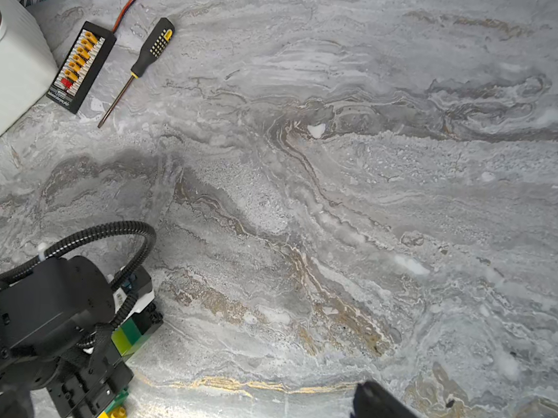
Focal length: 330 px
From where the picture was taken, the surface at x=273, y=226 is about 424 mm away.
Relative to the camera, the surface at x=317, y=242 sits at a depth of 414 mm.
Depth comparison of the surface at x=201, y=327 and the surface at x=47, y=77: the farther is the surface at x=47, y=77.
The surface at x=168, y=138 has a depth from the camera of 470 mm.
From the lens, the surface at x=396, y=387 is about 375 mm away.
The distance between the lens and the surface at x=123, y=14 is 530 mm.
The vector from the surface at x=47, y=77 to the surface at x=273, y=226 has a length of 464 mm.
The surface at x=123, y=14 and the surface at x=201, y=327 are 504 mm apart.
